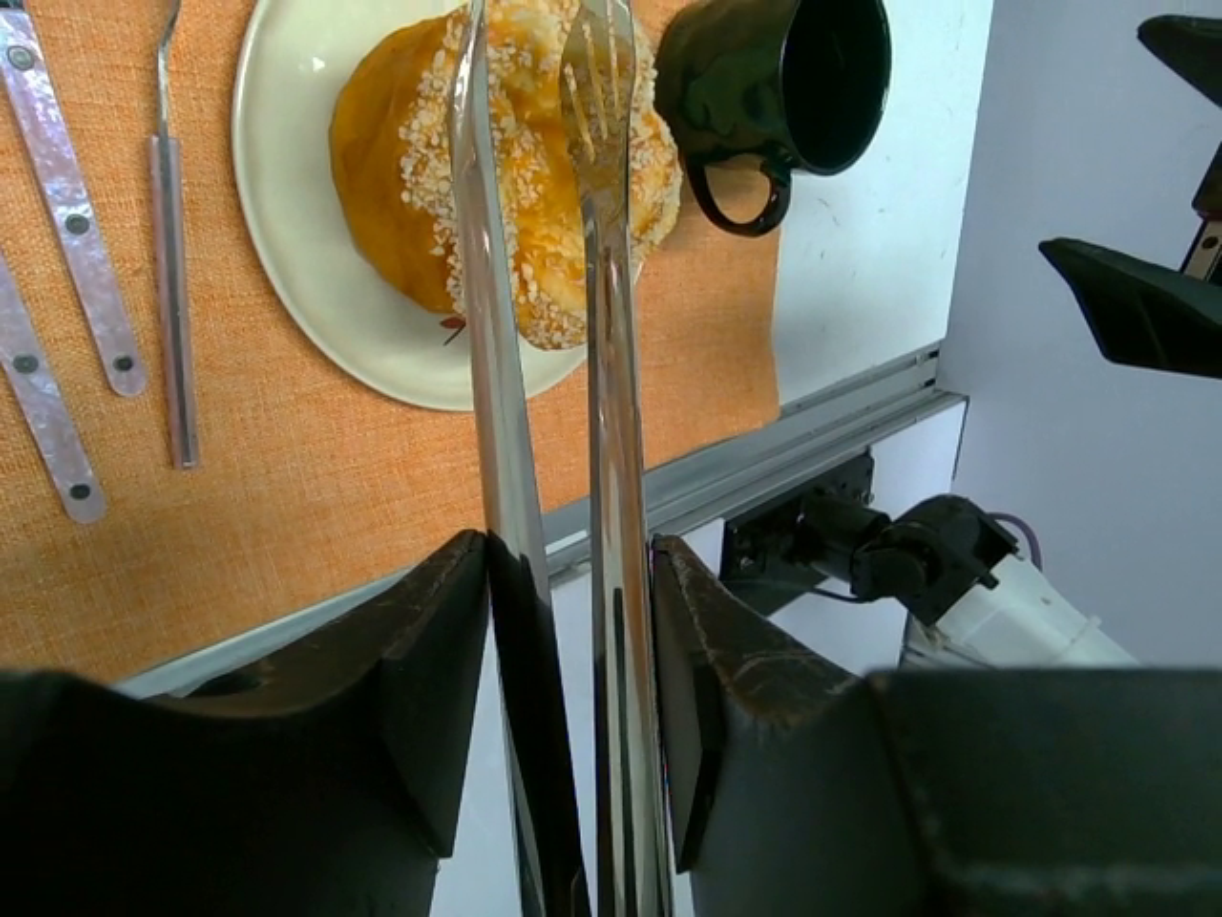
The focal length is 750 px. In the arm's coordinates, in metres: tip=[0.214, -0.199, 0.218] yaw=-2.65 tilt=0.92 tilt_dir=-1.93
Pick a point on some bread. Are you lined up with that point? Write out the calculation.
Bread: at (388, 125)
Spot straight below the gripper: (223, 389)
Offset right in the picture ≈ 0.045 m
Offset up in the picture ≈ 0.090 m
Picture right, in the arm's axes = (cos(yaw), sin(yaw)) = (cos(-2.65), sin(-2.65)) = (-0.882, -0.472)
Picture up, in the arm's axes = (-sin(yaw), cos(yaw)) = (0.472, -0.882)
Move = offset right · picture right + offset up · picture up = 0.045 · (-0.882, -0.472) + 0.090 · (0.472, -0.882) = (0.003, -0.101) m
Goal = tip + move = (0.214, -0.199) + (0.003, -0.101) = (0.217, -0.300) m
Distance to move = √(0.003² + (-0.101)²) = 0.101 m
Lined up (within 0.02 m)? 0.101 ≥ 0.02, so no
